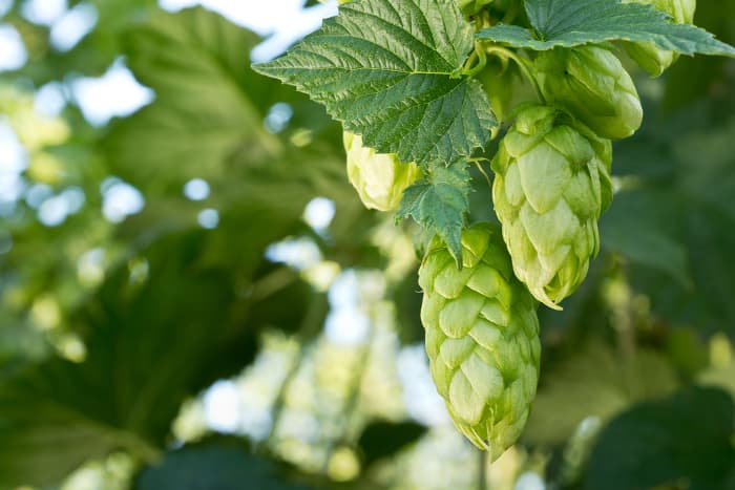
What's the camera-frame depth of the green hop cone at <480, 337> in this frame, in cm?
Somewhere near 28.2 cm.

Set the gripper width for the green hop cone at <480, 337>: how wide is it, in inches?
Looks like 0.9 in.

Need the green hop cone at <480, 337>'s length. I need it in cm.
Roughly 4.9 cm at its longest.

